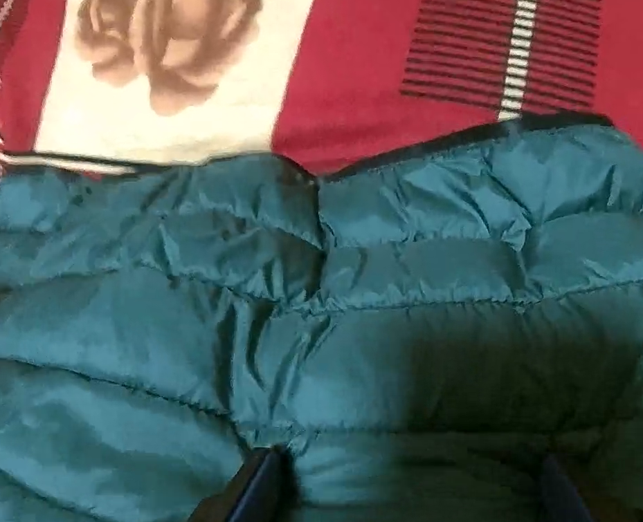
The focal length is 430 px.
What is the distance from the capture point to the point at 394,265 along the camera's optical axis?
0.500ft

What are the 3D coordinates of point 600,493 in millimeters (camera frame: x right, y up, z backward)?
(60, -49, -68)

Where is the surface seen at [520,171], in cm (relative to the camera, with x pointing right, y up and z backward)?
(8.1, 4.1, -16.5)

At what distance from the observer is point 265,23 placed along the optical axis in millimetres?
271

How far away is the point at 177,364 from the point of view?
125 mm

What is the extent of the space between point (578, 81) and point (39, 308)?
1.009 feet

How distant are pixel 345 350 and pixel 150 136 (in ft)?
0.872

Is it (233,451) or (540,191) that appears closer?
(233,451)

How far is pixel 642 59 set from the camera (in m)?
0.201

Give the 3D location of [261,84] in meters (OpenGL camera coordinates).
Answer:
(-0.045, 0.123, -0.276)

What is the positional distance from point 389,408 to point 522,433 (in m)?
0.039

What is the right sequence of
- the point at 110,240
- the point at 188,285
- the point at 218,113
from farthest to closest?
the point at 218,113
the point at 110,240
the point at 188,285

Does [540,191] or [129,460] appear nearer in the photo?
[129,460]

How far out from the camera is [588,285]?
0.125 meters

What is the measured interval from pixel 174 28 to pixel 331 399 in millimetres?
315

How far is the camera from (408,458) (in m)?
0.103

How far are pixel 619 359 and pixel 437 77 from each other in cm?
20.1

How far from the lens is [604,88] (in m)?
0.212

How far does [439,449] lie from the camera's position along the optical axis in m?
0.103

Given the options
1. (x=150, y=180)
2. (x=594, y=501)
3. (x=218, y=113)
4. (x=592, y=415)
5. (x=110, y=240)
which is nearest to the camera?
(x=594, y=501)

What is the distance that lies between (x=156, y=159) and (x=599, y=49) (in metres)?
0.319

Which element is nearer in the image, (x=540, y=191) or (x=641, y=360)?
(x=641, y=360)

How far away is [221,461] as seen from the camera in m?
0.109
